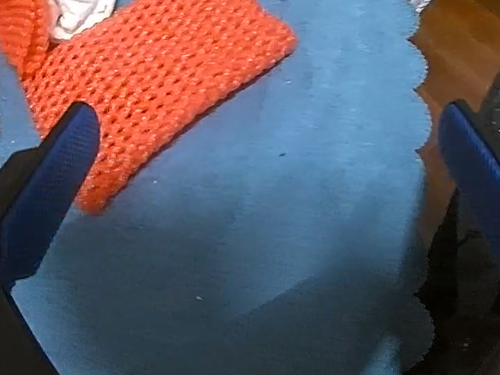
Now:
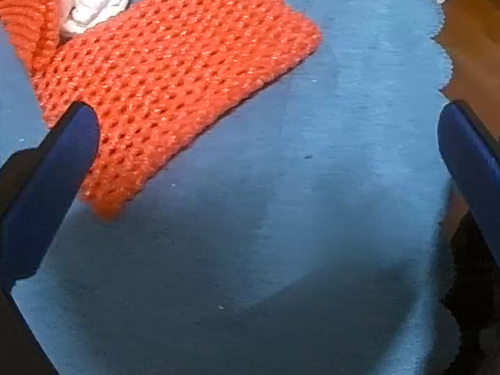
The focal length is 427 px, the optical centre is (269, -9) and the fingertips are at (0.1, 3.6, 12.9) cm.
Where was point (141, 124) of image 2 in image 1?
[123, 123]
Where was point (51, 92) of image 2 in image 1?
[40, 95]
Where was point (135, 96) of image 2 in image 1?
[118, 97]
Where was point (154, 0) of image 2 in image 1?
[137, 6]
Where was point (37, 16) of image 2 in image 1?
[27, 23]
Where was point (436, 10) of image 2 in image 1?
[411, 12]
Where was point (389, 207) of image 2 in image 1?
[361, 202]
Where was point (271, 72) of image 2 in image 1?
[247, 73]
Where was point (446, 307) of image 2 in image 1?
[420, 301]
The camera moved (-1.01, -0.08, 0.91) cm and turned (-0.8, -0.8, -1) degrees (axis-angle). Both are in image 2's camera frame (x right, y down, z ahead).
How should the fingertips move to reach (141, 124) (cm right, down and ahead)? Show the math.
In image 1: (123, 123)
Lens distortion: too large to triangulate
Estimated depth ≈ 17.9 cm
Right of the camera ≈ -5.7 cm
Down from the camera ≈ 6.0 cm
Offset = (right, down, depth) − fingertips = (-5.7, 6.0, 17.9) − (0.1, 3.6, 12.9) = (-5.8, 2.4, 5.0) cm
Between the fingers? no
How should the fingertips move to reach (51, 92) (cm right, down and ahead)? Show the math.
In image 1: (40, 95)
Lens distortion: too large to triangulate
Estimated depth ≈ 19.8 cm
Right of the camera ≈ -11.4 cm
Down from the camera ≈ 5.3 cm
Offset = (right, down, depth) − fingertips = (-11.4, 5.3, 19.8) − (0.1, 3.6, 12.9) = (-11.5, 1.7, 6.9) cm
Between the fingers? no
